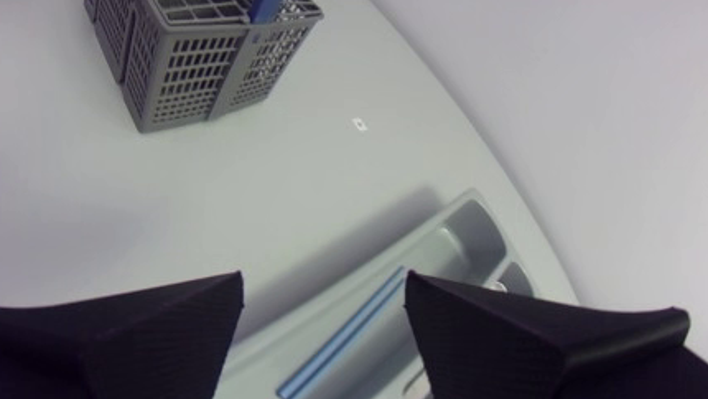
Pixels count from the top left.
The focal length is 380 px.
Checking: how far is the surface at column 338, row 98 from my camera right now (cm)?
44.3 centimeters or so.

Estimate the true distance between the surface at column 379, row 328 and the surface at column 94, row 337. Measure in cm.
roughly 29.3 centimeters

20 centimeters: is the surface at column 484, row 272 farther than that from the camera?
yes

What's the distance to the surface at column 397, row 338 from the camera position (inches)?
It's about 12.4 inches away.

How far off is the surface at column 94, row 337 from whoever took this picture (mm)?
Somewhere near 45 millimeters.

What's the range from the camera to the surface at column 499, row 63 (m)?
The camera is 0.558 meters from the surface at column 499, row 63.

